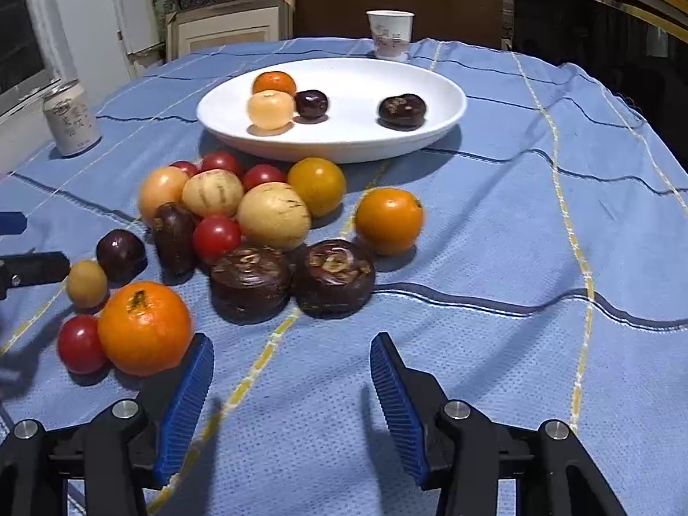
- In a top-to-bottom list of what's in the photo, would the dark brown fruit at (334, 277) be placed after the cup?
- yes
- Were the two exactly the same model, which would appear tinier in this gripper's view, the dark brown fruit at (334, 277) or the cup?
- the cup
